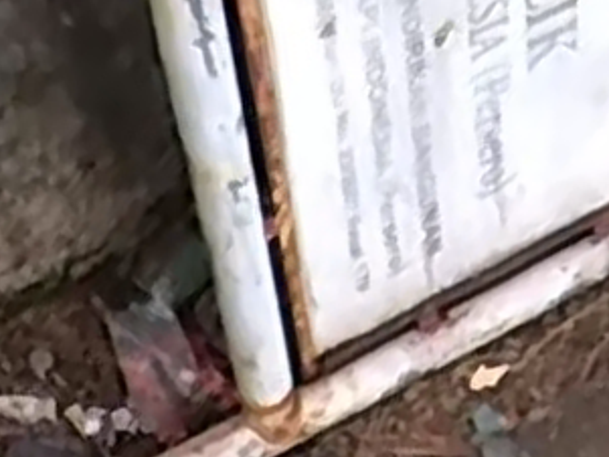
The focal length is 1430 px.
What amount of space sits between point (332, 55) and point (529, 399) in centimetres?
48.6

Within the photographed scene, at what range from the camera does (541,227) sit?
1530mm

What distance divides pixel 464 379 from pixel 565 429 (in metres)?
0.12

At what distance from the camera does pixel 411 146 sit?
1368 millimetres

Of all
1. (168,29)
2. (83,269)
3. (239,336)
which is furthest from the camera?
(83,269)

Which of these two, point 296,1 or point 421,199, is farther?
point 421,199

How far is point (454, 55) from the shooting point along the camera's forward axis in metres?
1.33

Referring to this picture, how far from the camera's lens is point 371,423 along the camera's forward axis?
150.6cm

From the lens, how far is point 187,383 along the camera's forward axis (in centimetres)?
151.0

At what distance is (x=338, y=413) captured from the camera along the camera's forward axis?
1.45 m

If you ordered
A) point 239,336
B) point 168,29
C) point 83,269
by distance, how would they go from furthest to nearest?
point 83,269, point 239,336, point 168,29

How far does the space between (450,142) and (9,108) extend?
42.2cm

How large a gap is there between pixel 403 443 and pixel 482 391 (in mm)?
110

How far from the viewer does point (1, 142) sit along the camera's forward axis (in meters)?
1.33

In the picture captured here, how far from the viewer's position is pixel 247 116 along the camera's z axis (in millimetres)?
1199

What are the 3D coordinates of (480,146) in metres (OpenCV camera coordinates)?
(0.174, -0.081, 1.423)

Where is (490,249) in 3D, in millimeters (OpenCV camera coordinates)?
(194, 22, 1500)

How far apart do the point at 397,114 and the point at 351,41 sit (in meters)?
0.12

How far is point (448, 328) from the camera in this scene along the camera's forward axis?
1.48 m

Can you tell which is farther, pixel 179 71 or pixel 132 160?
pixel 132 160

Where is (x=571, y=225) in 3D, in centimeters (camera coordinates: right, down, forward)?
(28.7, -0.3, 155.0)

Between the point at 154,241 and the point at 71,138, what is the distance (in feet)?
0.81

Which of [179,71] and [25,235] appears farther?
[25,235]
